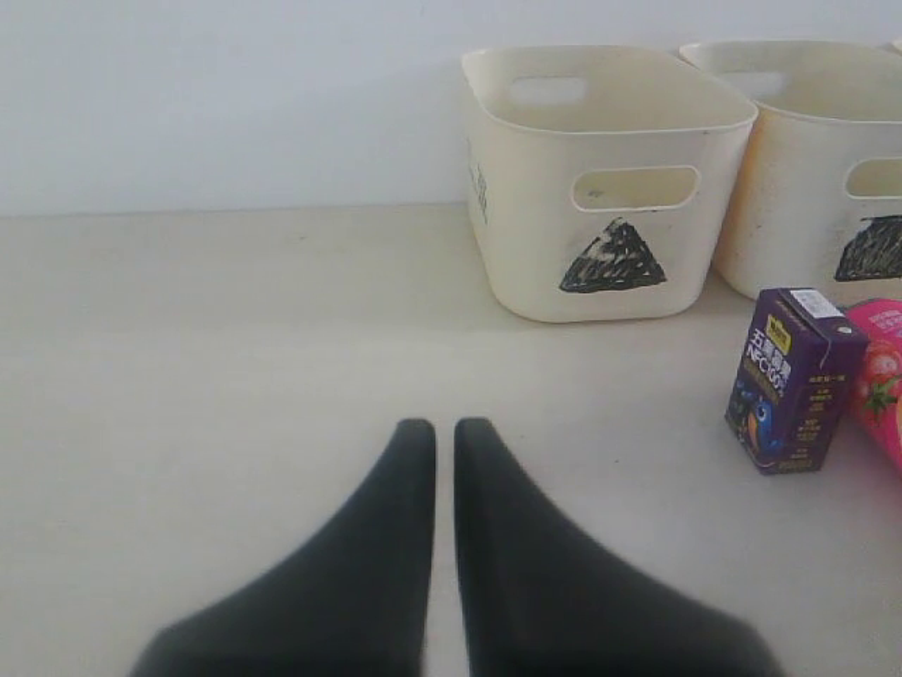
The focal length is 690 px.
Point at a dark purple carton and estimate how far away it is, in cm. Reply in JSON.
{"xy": [804, 351], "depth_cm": 33.9}
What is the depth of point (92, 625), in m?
0.30
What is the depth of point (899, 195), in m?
0.50
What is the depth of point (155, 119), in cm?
63.2
